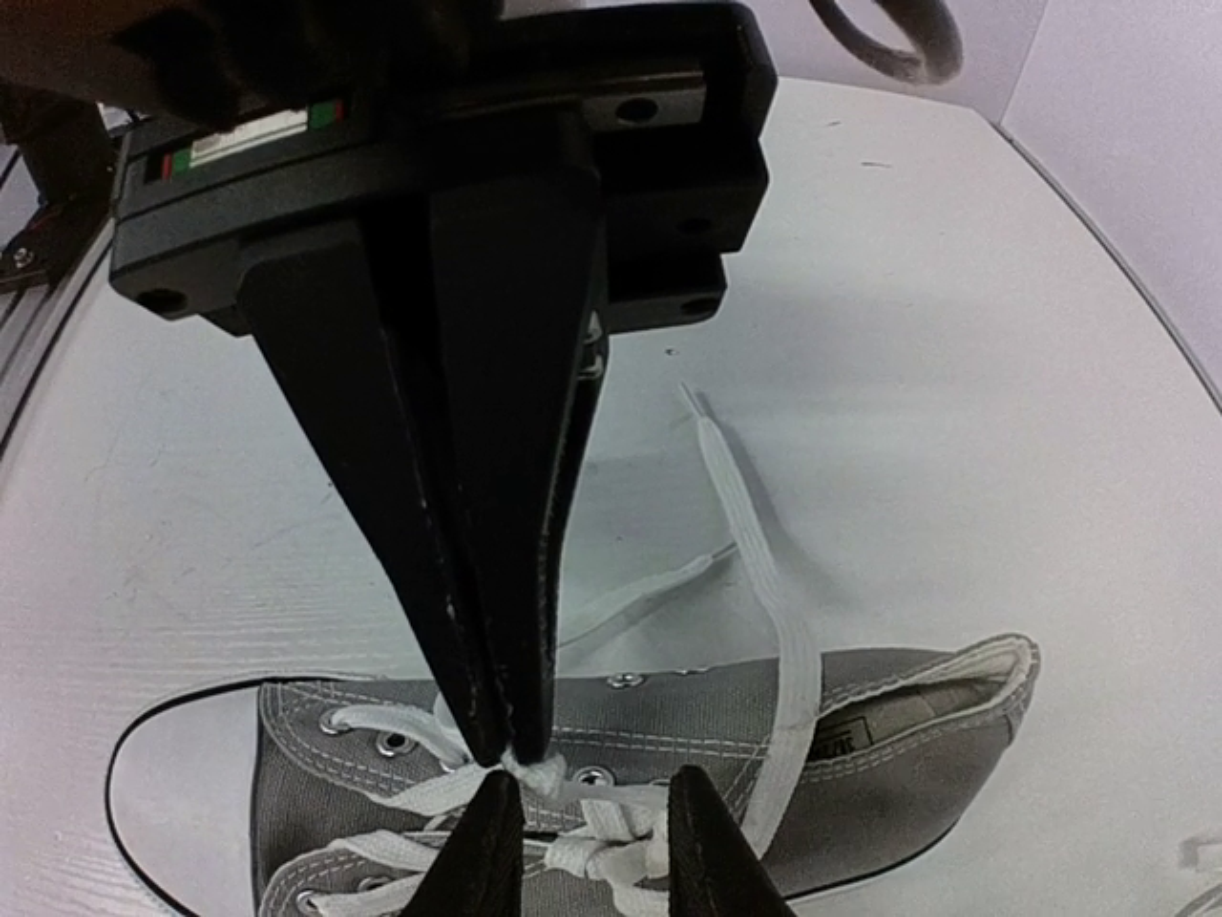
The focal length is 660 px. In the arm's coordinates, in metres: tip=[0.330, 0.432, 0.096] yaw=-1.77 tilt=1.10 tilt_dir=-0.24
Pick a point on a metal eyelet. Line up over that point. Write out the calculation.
Metal eyelet: at (392, 744)
Where the gripper would land: (593, 813)
Gap right in the image ≈ -0.047 m
Gap up in the image ≈ 0.016 m
Image right, in the arm's axes = (cos(yaw), sin(yaw)) = (cos(-1.77), sin(-1.77)) = (-0.198, -0.980)
Image up, in the arm's axes = (-sin(yaw), cos(yaw)) = (0.980, -0.198)
Move = gap right · image right + gap up · image up = -0.047 · (-0.198, -0.980) + 0.016 · (0.980, -0.198) = (0.025, 0.043) m
New position = tip + move = (0.330, 0.432) + (0.025, 0.043) = (0.355, 0.475) m
Length of the move = √(0.025² + 0.043²) = 0.050 m
Lined up before the move (within 0.02 m)? 0.050 ≥ 0.02, so no
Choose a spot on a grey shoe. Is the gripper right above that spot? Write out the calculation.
Grey shoe: at (239, 788)
Where the gripper would land: (593, 813)
Gap right in the image ≈ -0.086 m
Gap up in the image ≈ -0.001 m
Image right, in the arm's axes = (cos(yaw), sin(yaw)) = (cos(-1.77), sin(-1.77)) = (-0.198, -0.980)
Image up, in the arm's axes = (-sin(yaw), cos(yaw)) = (0.980, -0.198)
Move = gap right · image right + gap up · image up = -0.086 · (-0.198, -0.980) + (-0.001) · (0.980, -0.198) = (0.016, 0.084) m
New position = tip + move = (0.330, 0.432) + (0.016, 0.084) = (0.346, 0.516) m
Length of the move = √(0.016² + 0.084²) = 0.086 m
Lined up (within 0.02 m)? 0.086 ≥ 0.02, so no
